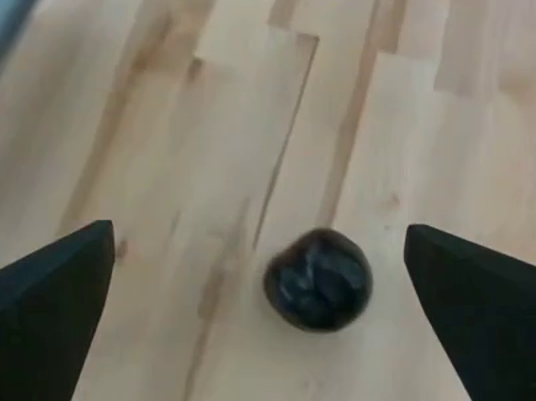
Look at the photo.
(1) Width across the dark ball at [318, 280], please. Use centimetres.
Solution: Approximately 6 centimetres
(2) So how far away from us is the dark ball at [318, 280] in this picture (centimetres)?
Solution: Approximately 22 centimetres
